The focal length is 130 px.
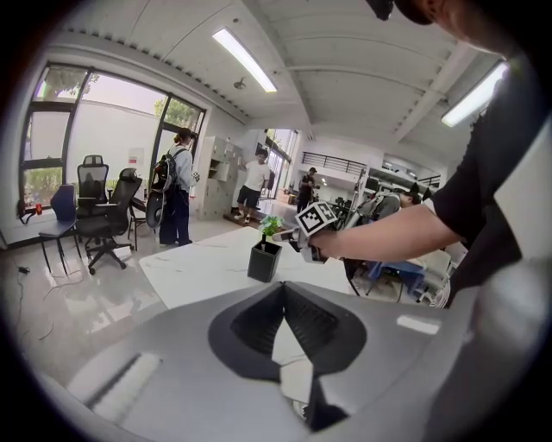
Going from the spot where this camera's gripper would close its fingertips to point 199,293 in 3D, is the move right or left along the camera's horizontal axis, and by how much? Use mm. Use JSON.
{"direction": "left", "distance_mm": 230}

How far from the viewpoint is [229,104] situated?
2508 millimetres

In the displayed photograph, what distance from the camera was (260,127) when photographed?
320.2 cm

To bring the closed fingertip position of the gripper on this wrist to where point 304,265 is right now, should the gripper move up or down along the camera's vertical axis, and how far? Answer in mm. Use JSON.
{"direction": "down", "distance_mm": 173}

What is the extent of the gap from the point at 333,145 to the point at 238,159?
3.146 m

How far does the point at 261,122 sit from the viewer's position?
3146 mm

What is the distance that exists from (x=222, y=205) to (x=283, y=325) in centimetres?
323.2

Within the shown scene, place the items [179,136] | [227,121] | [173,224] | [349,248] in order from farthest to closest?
[227,121], [173,224], [179,136], [349,248]

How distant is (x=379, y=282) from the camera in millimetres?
1789

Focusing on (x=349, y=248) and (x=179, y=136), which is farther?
(x=179, y=136)

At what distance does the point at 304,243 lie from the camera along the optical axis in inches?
13.39

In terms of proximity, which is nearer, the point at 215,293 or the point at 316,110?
the point at 215,293

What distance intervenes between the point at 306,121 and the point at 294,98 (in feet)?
2.093

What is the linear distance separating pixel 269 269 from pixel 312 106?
10.099 feet

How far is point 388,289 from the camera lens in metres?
1.612

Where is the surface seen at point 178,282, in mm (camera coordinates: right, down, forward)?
(-299, 192, 314)

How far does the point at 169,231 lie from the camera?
1.471m

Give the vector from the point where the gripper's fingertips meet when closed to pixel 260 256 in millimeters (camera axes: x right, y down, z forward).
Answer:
(-67, 70, 307)

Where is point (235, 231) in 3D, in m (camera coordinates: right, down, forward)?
(-0.267, 0.079, 0.802)

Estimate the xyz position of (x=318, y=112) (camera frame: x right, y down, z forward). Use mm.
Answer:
(878, -2301, 2264)

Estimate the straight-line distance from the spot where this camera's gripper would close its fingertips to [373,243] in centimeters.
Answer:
24.3

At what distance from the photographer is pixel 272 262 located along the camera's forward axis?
0.409 m

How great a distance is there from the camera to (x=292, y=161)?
4.469m

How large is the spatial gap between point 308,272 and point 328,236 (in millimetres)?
309

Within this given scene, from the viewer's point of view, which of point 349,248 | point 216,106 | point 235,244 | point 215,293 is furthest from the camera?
point 216,106

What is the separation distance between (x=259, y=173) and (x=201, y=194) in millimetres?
1355
